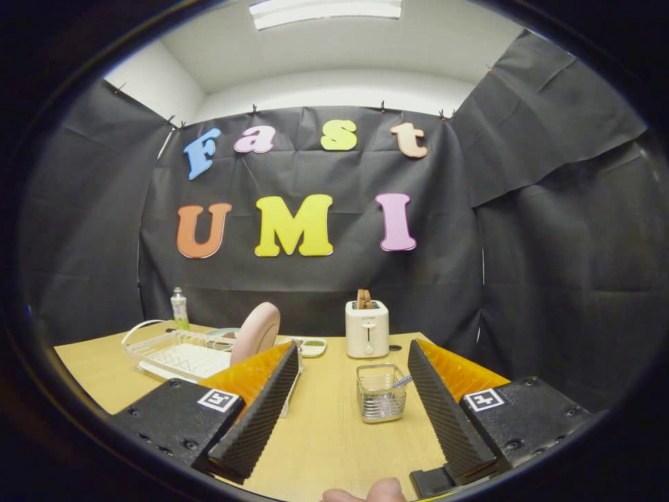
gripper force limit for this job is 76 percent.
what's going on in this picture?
a two-jaw gripper is over a wooden table with a toaster, a wire basket, a white rack and a bottle, in front of black curtains with colorful letters that say fast umi.

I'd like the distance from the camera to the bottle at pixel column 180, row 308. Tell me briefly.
Around 62.4cm.

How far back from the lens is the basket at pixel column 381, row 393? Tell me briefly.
About 26.3cm.

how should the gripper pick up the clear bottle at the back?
gently around its sides, keeping it upright

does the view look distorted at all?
yes, it's a fisheye view with curved lines and dark corners.

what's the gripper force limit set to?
76 percent

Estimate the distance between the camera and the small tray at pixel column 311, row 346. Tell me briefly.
Somewhere near 63.2cm.

